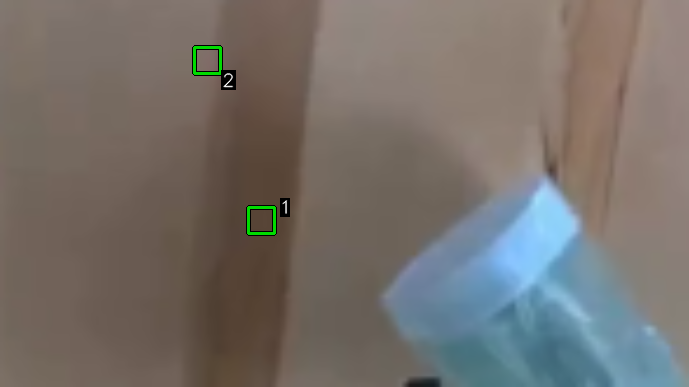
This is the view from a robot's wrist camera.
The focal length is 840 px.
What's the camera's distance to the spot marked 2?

Approximately 12.3cm.

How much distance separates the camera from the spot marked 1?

Approximately 12.5cm.

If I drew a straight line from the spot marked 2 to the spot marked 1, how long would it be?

Close to 2.3cm.

